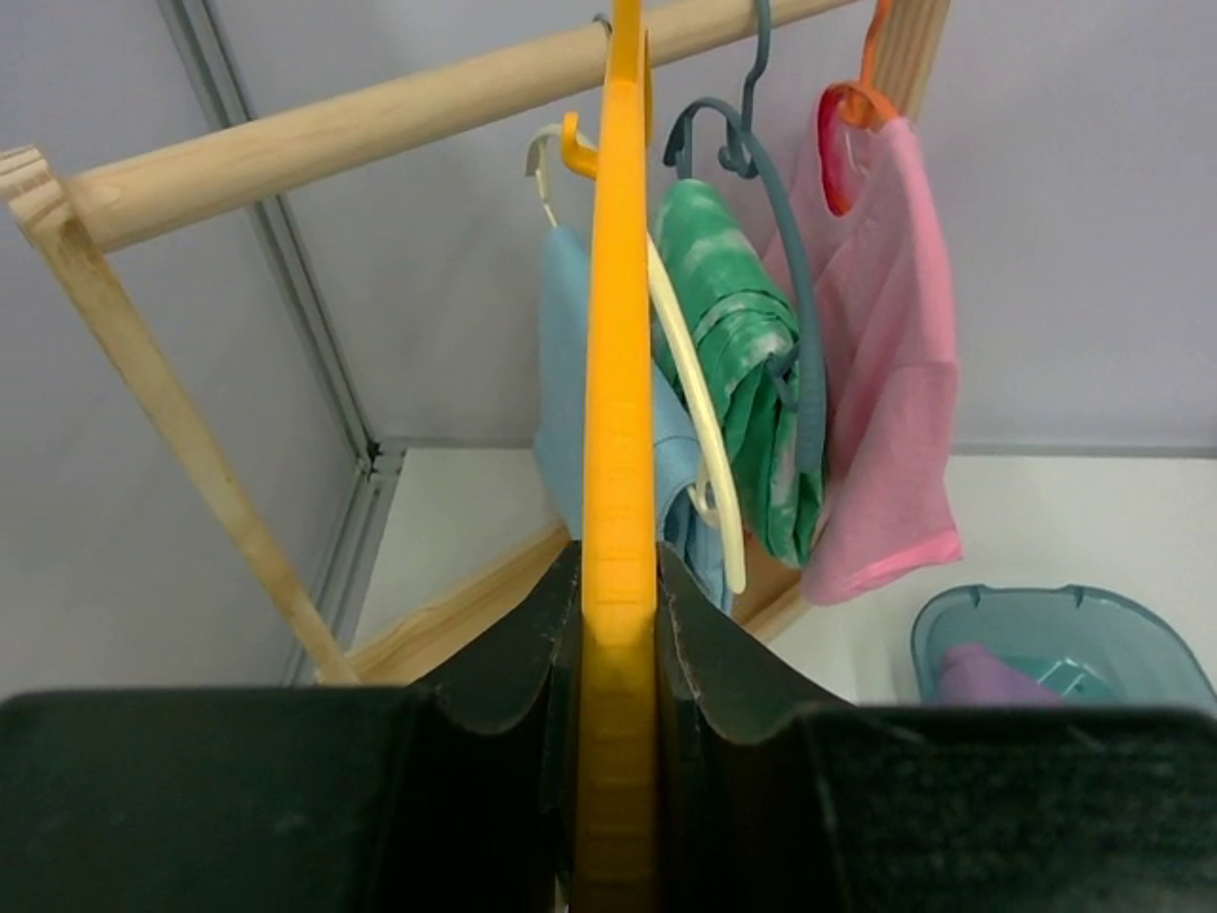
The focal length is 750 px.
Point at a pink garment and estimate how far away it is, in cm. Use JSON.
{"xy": [881, 267], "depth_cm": 42.8}
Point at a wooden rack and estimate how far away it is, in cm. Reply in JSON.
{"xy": [111, 208], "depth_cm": 25.3}
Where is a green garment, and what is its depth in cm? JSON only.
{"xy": [742, 322], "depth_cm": 46.6}
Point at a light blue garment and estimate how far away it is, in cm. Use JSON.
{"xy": [563, 267], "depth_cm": 53.5}
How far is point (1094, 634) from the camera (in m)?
0.711
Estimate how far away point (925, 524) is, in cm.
46.8
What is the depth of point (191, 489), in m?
0.617
